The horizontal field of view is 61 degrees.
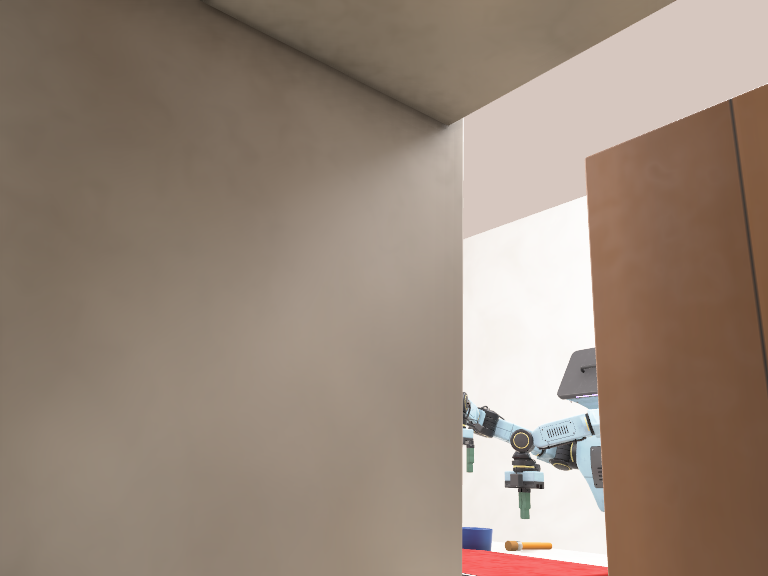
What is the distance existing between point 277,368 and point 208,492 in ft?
0.274

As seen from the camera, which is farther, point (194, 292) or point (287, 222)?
point (287, 222)

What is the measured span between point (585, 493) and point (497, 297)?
1327 mm

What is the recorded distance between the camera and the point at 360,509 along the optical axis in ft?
1.395

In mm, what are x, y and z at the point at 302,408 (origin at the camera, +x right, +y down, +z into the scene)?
(-52, 76, 413)

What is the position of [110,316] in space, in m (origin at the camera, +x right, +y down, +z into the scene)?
(-0.147, 0.015, 0.349)

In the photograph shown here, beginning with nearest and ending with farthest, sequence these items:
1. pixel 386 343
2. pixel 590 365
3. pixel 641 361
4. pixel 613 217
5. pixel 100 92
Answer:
pixel 100 92 → pixel 386 343 → pixel 641 361 → pixel 613 217 → pixel 590 365

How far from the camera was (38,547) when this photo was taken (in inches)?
12.07

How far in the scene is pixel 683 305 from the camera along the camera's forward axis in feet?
1.747

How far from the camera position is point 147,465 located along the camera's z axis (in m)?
0.346

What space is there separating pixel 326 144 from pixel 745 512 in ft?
1.309

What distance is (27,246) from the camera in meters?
0.330

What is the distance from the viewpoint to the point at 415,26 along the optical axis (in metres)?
0.442

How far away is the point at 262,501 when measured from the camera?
0.383 meters

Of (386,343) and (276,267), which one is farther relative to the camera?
(386,343)

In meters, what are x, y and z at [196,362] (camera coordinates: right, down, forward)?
(-0.108, 0.043, 0.374)

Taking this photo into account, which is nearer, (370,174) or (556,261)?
(370,174)

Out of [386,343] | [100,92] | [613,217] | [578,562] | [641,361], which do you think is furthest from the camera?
[578,562]

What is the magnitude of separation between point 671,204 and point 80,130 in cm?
46.1

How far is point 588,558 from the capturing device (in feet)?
5.585

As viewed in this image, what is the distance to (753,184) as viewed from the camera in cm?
50.9

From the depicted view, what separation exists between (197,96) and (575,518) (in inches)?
137.62

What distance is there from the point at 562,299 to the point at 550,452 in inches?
63.62
